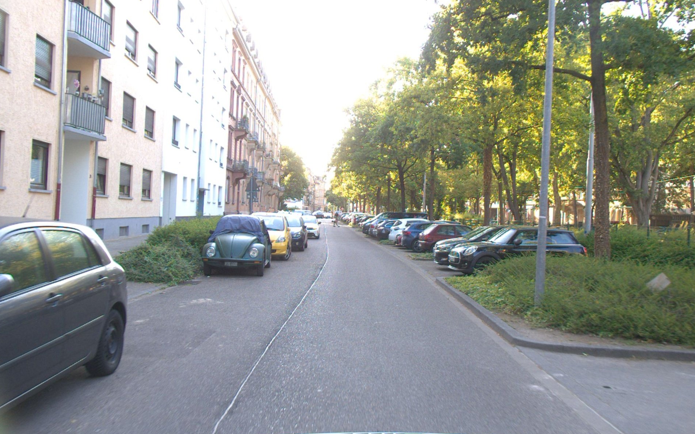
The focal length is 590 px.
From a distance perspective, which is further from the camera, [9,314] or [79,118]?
[79,118]

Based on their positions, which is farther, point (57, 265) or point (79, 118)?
point (79, 118)

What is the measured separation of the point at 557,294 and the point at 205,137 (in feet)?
114

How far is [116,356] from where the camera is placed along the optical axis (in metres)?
5.65

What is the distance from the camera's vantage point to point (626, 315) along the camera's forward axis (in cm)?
805

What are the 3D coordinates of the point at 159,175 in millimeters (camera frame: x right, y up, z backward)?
(-9393, 1997, -29544)

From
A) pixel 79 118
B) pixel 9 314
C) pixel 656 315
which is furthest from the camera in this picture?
pixel 79 118

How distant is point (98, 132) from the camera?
19678mm

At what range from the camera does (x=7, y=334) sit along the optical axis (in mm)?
3862

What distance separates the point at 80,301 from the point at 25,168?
1263cm

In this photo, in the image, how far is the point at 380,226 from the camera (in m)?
38.6

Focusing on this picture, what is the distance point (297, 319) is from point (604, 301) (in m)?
4.51

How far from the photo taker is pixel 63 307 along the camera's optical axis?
4528 millimetres

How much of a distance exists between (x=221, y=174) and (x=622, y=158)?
2912 cm

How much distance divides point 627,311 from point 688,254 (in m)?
13.9

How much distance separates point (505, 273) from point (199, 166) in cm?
2970

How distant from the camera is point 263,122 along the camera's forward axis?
76749 millimetres

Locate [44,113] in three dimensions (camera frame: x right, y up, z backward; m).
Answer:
(-8.50, 2.76, -16.60)

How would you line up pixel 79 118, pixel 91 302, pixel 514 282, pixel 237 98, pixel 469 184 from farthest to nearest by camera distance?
pixel 469 184, pixel 237 98, pixel 79 118, pixel 514 282, pixel 91 302

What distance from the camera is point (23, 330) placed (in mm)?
3984

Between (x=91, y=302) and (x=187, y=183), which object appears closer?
(x=91, y=302)

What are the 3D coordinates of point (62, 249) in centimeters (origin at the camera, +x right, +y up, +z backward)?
(-235, -26, -489)

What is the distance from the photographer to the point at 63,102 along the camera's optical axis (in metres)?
17.7
